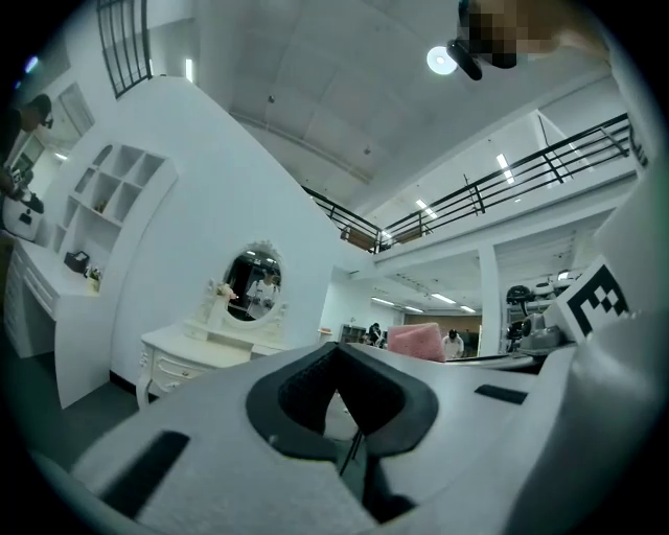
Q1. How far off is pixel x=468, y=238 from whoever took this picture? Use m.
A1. roughly 1.820 meters

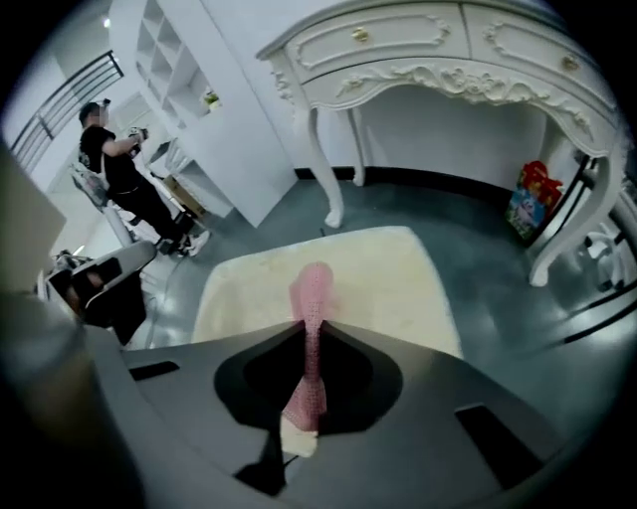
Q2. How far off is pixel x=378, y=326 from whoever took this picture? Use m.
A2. roughly 0.111 meters

